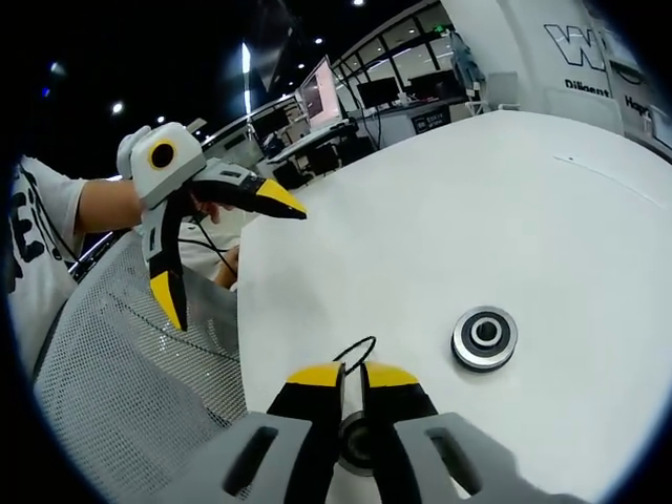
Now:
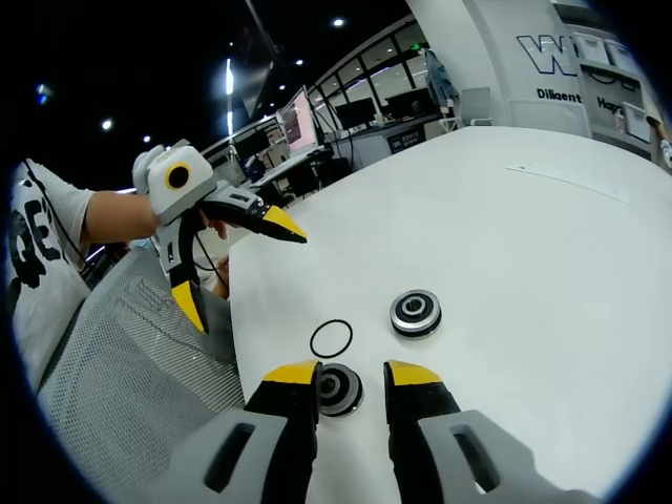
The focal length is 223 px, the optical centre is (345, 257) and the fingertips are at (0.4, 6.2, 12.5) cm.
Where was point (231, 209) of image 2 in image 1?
[223, 187]
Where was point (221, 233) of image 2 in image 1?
[213, 217]
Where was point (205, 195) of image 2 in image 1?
[193, 175]
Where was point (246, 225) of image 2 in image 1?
[240, 204]
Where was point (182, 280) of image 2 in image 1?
[160, 271]
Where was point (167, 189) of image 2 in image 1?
[151, 170]
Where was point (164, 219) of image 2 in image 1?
[148, 203]
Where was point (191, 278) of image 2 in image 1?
[171, 268]
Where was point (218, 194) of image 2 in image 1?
[208, 172]
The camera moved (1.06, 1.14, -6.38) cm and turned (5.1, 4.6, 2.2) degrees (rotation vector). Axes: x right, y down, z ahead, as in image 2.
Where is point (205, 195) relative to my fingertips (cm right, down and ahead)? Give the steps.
Same point in image 1: (193, 175)
Lens distortion: too large to triangulate
Estimated depth ~ 20.2 cm
Right of the camera ~ -15.3 cm
Down from the camera ~ -6.8 cm
Offset = (right, down, depth) - fingertips = (-15.3, -6.8, 20.2) - (0.4, 6.2, 12.5) = (-15.7, -13.0, 7.7) cm
Between the fingers? no
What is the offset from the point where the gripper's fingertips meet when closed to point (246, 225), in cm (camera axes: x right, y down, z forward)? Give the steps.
Same point in image 1: (240, 204)
Lens distortion: small
Without the rotation = (240, 204) rotated by (-5.1, -4.6, -2.2) degrees = (218, 227)
Parallax in x = 218 - 246 = -28 px
Pixels from centre = 218 - 345 = -127 px
Depth = (focal length * move right - pixels from centre * move ahead) / parallax = (223 * 1.06 - (-127) * (-6.38)) / (-28) = (236.38 - 810.26) / (-28) = -573.88 / (-28) = 20.5 cm
Right of the camera ~ -9.9 cm
Down from the camera ~ -3.2 cm
Offset = (right, down, depth) - fingertips = (-9.9, -3.2, 20.5) - (0.4, 6.2, 12.5) = (-10.3, -9.4, 8.0) cm
Between the fingers? no
